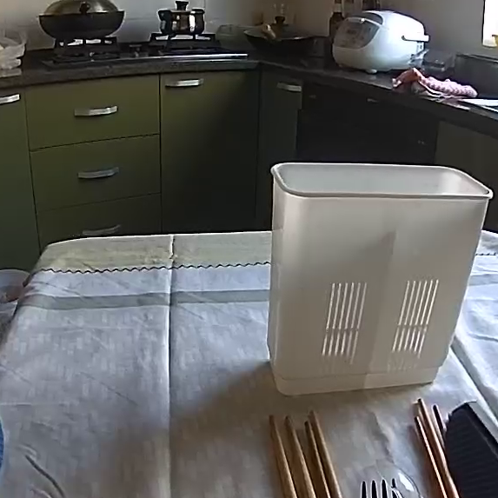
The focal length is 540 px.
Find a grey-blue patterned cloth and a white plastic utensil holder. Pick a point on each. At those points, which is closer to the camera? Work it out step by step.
Grey-blue patterned cloth: at (139, 387), depth ≈ 38.7 cm
White plastic utensil holder: at (374, 282), depth ≈ 33.9 cm
Compare the depths: 33.9 < 38.7
Closer to the camera: white plastic utensil holder
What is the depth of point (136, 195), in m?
1.928
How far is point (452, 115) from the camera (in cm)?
116.3
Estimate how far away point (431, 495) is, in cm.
29.2
